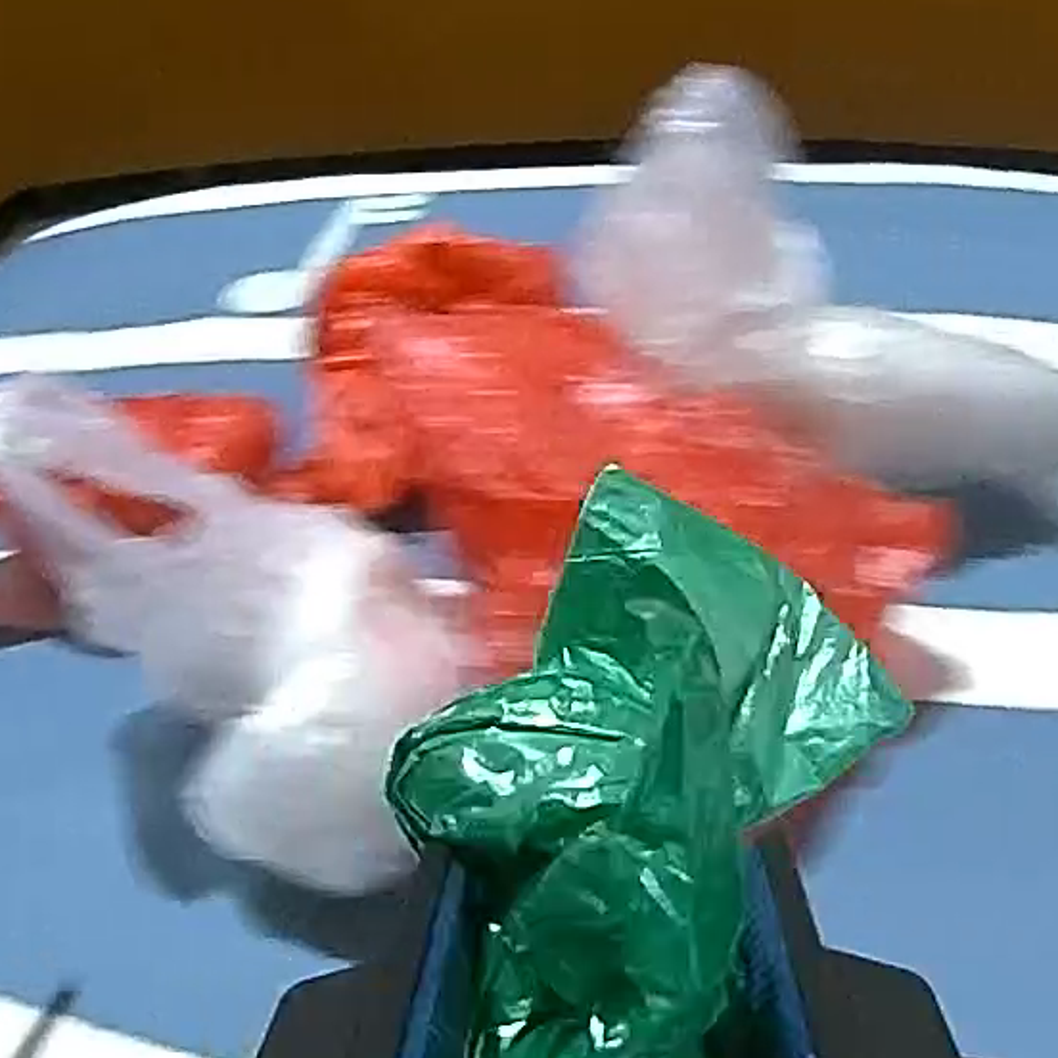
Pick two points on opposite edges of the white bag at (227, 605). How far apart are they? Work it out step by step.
True size ~ 4.9 cm
Edge pixels: (140, 662), (359, 521)
Apparent size = sqrt((359 - 140)**2 + (662 - 521)**2) = 260 px
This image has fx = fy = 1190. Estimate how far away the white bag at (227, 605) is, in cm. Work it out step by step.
Depth = focal length * true size / apparent size = 1190 * 4.9 / 260 = 22.4 cm
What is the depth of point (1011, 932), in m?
0.194
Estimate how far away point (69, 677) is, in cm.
27.2
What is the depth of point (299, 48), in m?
1.645
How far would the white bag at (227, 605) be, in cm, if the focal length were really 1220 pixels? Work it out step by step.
Depth = focal length * true size / apparent size = 1220 * 4.9 / 260 = 23.0 cm
